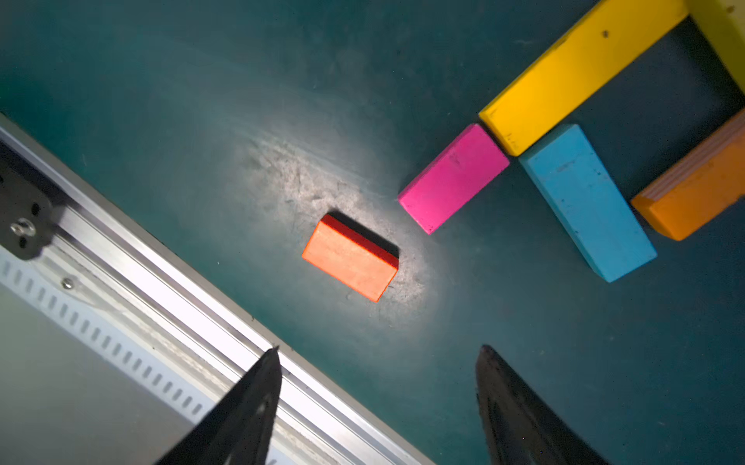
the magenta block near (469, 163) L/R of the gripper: right
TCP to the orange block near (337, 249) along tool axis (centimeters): 8.5
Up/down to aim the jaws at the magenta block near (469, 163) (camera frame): up
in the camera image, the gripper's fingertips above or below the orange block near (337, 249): below
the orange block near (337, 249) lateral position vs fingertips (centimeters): left: 2.4
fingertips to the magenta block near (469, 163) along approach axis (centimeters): 8.6
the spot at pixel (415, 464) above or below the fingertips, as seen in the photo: below
